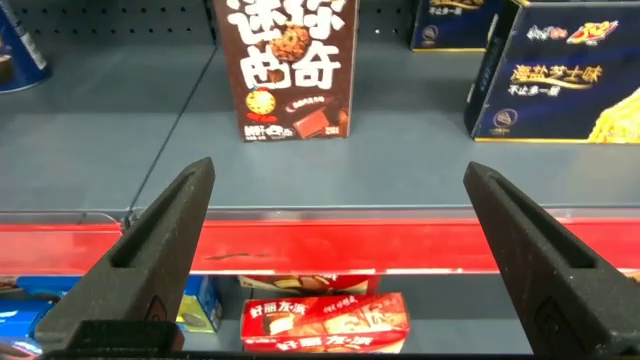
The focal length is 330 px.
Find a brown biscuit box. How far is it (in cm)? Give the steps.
Location: (291, 69)
Edges: (228, 71), (353, 71)
Apparent span = 353 - 228 = 125 px
Real span ≈ 9.0 cm
Depth = focal length * real span / apparent span = 330 * 9.0 / 125 = 23.8 cm
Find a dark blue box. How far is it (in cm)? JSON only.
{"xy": [559, 74], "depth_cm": 23.3}
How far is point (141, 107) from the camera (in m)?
0.321
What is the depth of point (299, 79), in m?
0.242
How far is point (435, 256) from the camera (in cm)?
22.7
